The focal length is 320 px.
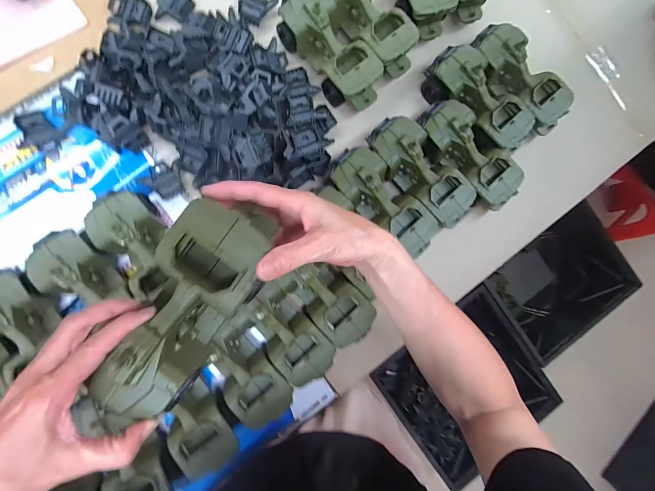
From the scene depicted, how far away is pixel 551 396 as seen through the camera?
3.085ft

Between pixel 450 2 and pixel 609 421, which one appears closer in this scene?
pixel 450 2

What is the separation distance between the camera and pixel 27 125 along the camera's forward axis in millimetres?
467

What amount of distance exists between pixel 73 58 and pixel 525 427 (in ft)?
2.425

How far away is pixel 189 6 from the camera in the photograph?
0.500 meters

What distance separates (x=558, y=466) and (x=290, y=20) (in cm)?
58.9

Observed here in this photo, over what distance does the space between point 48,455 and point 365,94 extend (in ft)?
1.757

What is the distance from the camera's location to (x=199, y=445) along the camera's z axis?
0.429 m

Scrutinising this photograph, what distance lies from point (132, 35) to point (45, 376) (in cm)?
50.6

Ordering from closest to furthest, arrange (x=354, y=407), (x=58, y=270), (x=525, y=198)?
(x=58, y=270)
(x=354, y=407)
(x=525, y=198)

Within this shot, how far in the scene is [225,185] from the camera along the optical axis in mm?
259

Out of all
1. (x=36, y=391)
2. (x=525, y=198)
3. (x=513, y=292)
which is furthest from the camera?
(x=513, y=292)

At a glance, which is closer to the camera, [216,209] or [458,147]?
[216,209]

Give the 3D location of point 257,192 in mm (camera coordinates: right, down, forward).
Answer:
(-57, -44, 264)

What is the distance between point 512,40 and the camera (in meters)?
0.491

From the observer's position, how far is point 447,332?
0.293 meters

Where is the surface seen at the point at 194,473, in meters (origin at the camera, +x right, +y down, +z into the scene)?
(-0.173, 0.298, 0.422)

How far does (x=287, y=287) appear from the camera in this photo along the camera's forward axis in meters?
0.451

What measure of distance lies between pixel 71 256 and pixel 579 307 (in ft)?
4.625

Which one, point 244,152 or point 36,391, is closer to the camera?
point 36,391

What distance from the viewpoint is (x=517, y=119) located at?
1.644 feet

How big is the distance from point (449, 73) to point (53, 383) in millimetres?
580

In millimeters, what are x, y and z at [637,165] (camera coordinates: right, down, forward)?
(841, -216, 876)
